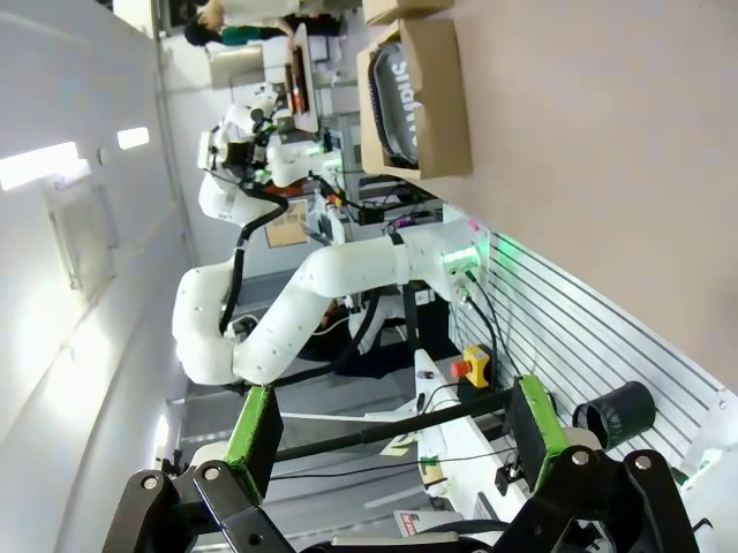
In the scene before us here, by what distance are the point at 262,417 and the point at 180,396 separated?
4451 mm

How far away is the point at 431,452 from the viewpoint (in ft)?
4.039

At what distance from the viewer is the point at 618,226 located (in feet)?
1.129

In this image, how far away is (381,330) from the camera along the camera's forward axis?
300.3cm

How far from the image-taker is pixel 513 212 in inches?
20.73

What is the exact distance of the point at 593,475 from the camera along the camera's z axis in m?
0.087

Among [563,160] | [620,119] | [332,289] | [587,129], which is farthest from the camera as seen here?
[332,289]

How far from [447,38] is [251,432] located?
0.602 metres

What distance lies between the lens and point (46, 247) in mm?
2016

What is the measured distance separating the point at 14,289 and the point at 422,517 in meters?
2.172

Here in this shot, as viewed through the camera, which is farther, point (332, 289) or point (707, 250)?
point (332, 289)

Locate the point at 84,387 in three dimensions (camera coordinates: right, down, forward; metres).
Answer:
(-1.809, 0.657, 2.198)

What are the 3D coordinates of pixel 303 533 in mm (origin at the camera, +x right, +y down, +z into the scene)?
(-467, 1782, 2621)

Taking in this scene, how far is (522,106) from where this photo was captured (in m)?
0.445

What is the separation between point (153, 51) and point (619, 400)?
21.016 feet

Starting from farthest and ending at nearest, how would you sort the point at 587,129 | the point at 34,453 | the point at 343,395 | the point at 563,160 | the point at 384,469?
the point at 343,395, the point at 384,469, the point at 34,453, the point at 563,160, the point at 587,129

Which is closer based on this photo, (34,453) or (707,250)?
(707,250)

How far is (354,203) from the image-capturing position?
2.338 meters

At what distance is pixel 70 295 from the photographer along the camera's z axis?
2.245 metres

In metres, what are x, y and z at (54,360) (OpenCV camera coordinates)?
(-1.808, 0.434, 1.920)

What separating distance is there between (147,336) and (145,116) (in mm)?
2692

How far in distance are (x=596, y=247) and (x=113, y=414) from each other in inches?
123.17

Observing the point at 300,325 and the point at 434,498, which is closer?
the point at 300,325
